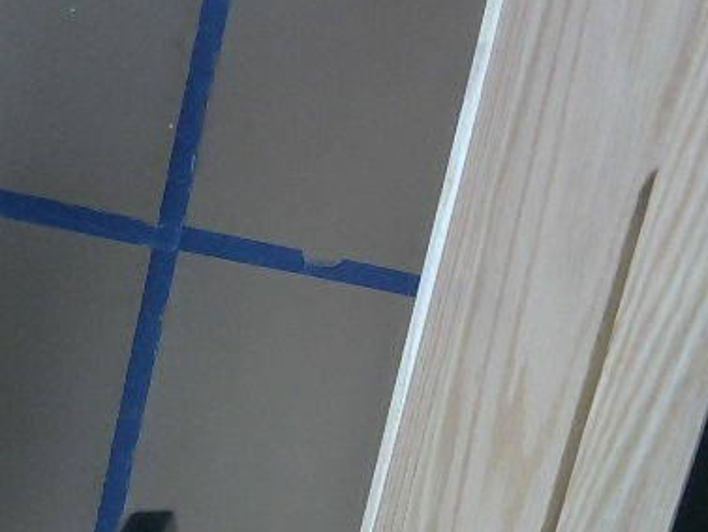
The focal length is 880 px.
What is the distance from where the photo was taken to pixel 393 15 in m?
0.35

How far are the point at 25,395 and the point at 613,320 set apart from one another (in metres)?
0.23

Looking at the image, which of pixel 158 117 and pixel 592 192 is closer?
pixel 592 192

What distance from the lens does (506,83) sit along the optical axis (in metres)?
0.32

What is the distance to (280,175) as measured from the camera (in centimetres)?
34.8

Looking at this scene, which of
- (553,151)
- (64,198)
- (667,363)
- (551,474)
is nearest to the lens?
(667,363)

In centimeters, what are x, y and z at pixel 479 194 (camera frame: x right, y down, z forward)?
(4.7, -2.6, 32.8)

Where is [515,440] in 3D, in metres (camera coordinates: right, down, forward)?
(0.049, 0.053, 0.264)

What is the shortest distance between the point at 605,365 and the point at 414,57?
173 millimetres

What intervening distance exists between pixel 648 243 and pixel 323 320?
6.77 inches

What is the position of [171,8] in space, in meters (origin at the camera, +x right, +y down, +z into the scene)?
(-0.066, -0.093, 0.328)

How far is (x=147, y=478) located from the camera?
0.36 meters

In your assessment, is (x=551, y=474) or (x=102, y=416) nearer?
(x=551, y=474)

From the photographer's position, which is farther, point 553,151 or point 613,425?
point 553,151

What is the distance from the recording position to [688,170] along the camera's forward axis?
0.21 metres

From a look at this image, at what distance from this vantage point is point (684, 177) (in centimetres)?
20.8

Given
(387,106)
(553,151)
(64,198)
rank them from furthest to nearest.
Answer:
(387,106) > (64,198) > (553,151)

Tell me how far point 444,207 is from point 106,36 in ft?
0.47

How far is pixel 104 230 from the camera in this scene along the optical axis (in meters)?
0.34

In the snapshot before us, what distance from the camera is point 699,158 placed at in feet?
0.67

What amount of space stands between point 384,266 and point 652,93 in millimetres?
158

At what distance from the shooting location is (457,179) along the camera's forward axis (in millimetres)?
354

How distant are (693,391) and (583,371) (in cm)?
4.9
